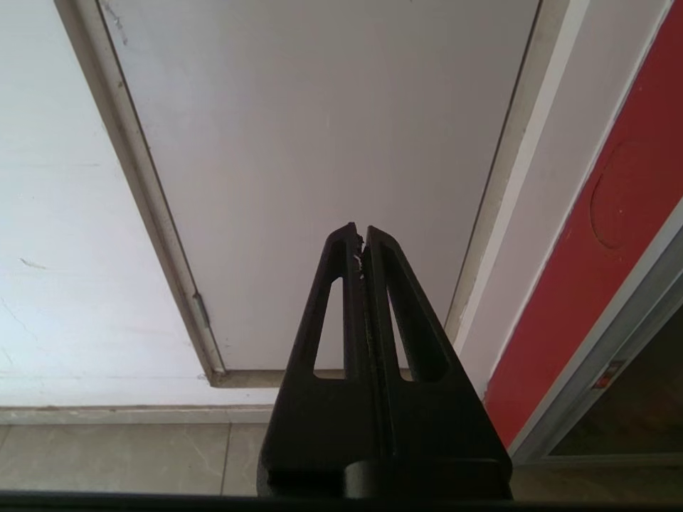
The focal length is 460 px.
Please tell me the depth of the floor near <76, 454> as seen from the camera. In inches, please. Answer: 38.1
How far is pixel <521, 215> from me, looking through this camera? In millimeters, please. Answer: 663
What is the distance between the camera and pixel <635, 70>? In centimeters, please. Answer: 51.8
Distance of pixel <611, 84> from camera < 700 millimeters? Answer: Yep
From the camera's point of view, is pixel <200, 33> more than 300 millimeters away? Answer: Yep
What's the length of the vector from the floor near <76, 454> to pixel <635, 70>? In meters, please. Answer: 1.188
